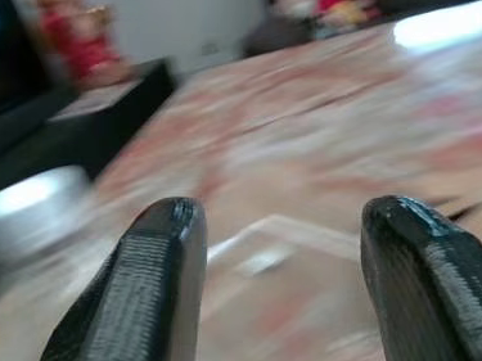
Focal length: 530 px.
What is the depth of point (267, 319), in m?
0.295
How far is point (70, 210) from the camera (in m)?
0.175
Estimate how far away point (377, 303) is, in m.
0.096
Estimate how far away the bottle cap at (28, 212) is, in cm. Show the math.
Actual span ≈ 2.4 cm
Opposite edges: (14, 183), (47, 249)
Span in the image = √((47 - 14)² + (249 - 183)²) = 74 px
Depth = focal length × actual span / span in the image = 530 × 2.4 / 74 = 17.2 cm
